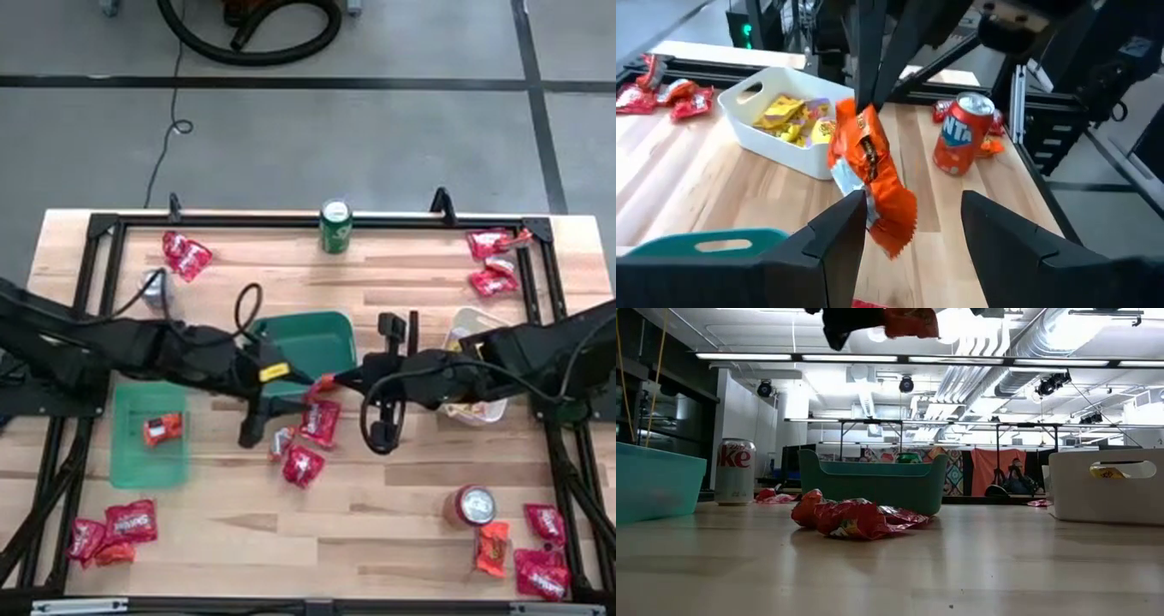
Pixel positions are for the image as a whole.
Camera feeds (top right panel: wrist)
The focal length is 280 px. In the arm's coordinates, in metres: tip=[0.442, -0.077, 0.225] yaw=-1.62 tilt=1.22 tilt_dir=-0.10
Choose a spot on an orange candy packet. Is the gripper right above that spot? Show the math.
Orange candy packet: at (868, 167)
Going straight down, the gripper lands at: (916, 207)
Error right in the image ≈ -0.020 m
Error up in the image ≈ 0.008 m
Image right, in the arm's axes = (cos(yaw), sin(yaw)) = (cos(-1.62), sin(-1.62)) = (-0.049, -0.999)
Image up, in the arm's axes = (-sin(yaw), cos(yaw)) = (0.999, -0.049)
Move = error right × image right + error up × image up = -0.020 × (-0.049, -0.999) + 0.008 × (0.999, -0.049) = (0.009, 0.020) m
Goal = tip + move = (0.442, -0.077) + (0.009, 0.020) = (0.451, -0.057) m
Distance to move = √(0.009² + 0.020²) = 0.022 m
Lined up (within 0.02 m)? 0.022 ≥ 0.02, so no
